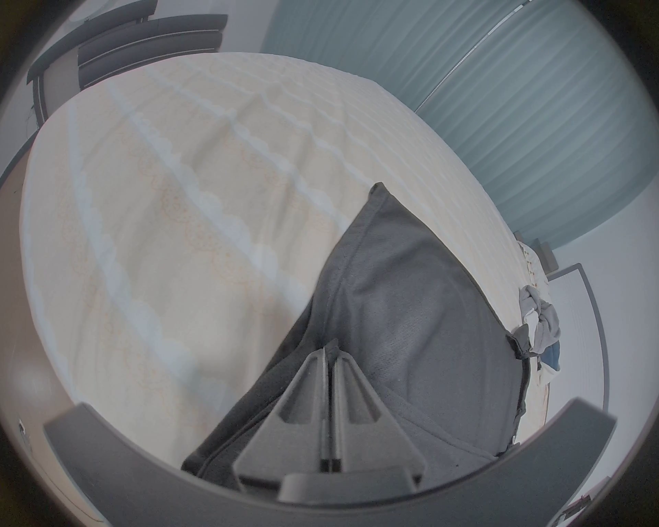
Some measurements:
How far is pixel <247, 255> from me, looking through this camera? Give it in mm.

106

Pixel <447, 373>: more than 60 mm from the lens or not? (Y/N)

Y

camera to pixel <453, 153> distance pls
Give it in mm.

763

does the camera sit more than 300 mm from pixel <474, 384>
(Y/N)

N

How far does pixel <307, 342> lie from the point of view of this shot? Give it in mm.

95

Need depth of pixel <476, 296> from the camera. Give it in mm.

213

Camera distance of pixel <200, 387>? Give it in mm.

68

Could you work out the distance between pixel <453, 153> and pixel <247, 255>? Give it in mm.

1164

